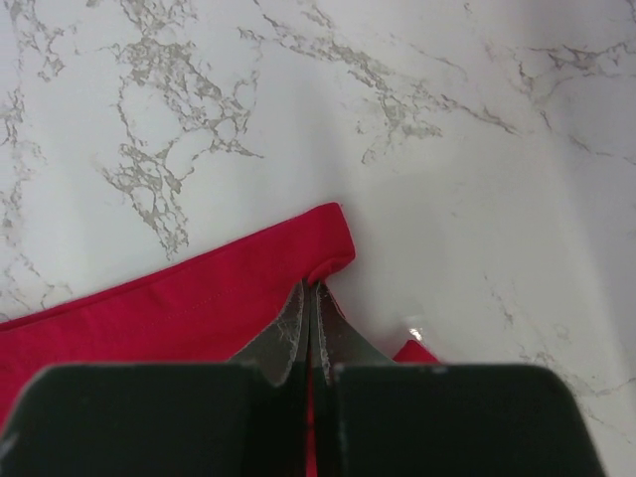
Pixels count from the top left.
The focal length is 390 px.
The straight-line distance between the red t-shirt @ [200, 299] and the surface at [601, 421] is 0.163 m.
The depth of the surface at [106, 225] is 0.163 m.
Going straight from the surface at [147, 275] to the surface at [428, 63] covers 0.145 m.
